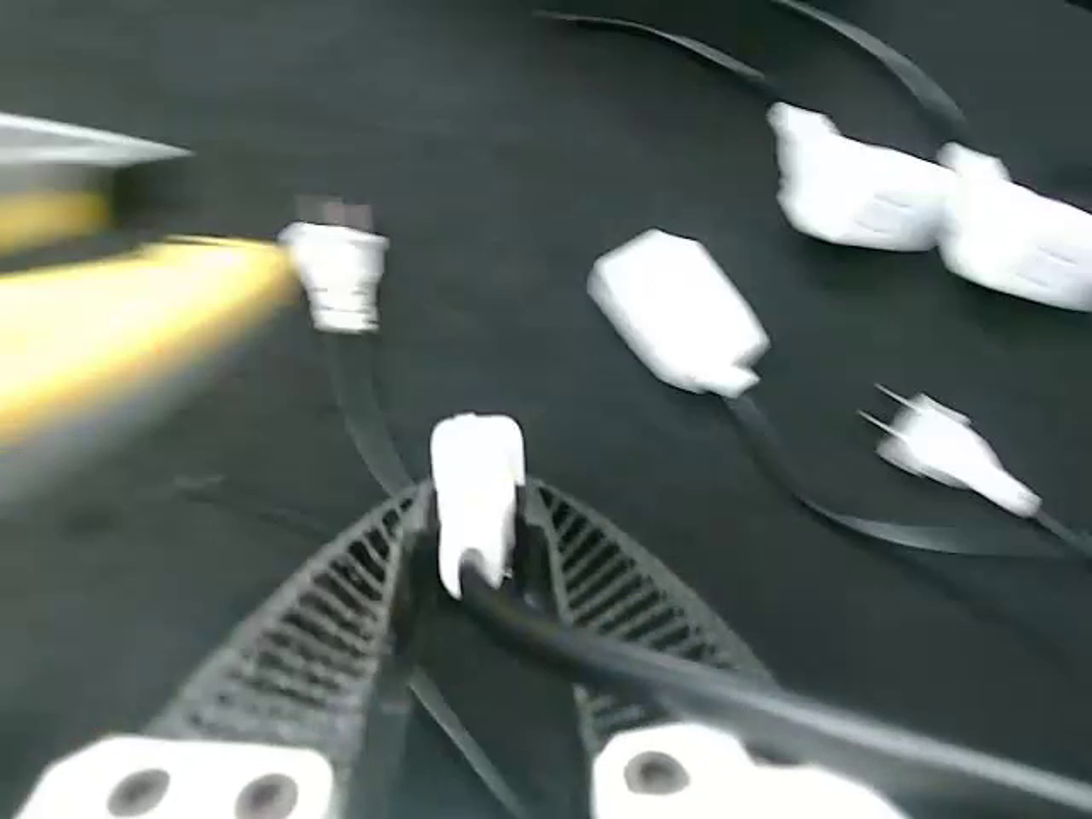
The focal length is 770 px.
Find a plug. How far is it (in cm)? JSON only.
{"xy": [335, 251], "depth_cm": 28.9}
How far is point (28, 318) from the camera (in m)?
0.097
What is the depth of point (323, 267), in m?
0.288
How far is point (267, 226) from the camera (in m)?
0.299
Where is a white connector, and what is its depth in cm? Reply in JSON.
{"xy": [930, 442], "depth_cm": 25.8}
